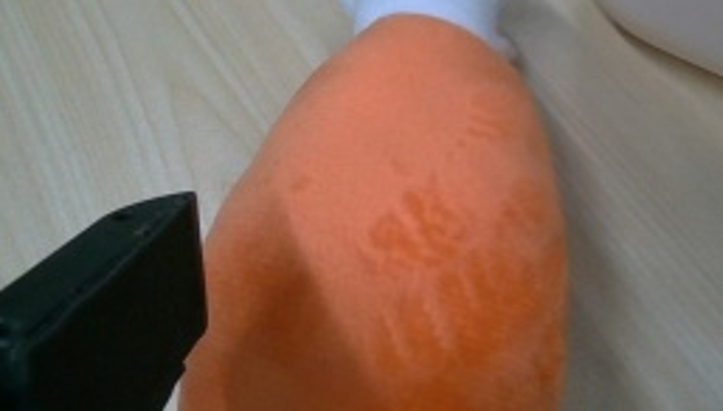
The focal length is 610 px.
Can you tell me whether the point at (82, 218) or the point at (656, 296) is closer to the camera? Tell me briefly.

It looks like the point at (656, 296) is nearer.

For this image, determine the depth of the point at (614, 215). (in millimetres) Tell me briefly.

The camera is 150 millimetres from the point at (614, 215).

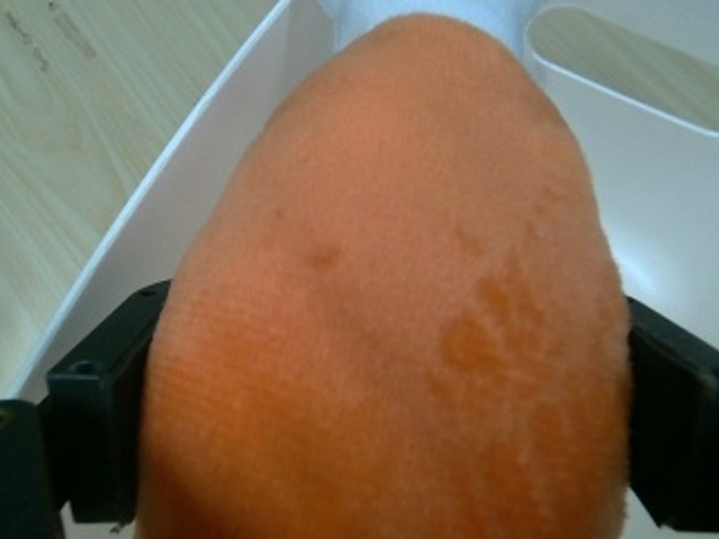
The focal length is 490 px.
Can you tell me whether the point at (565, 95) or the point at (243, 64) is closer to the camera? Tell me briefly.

It looks like the point at (243, 64) is nearer.

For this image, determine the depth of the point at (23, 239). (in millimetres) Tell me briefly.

The camera is 241 millimetres from the point at (23, 239).

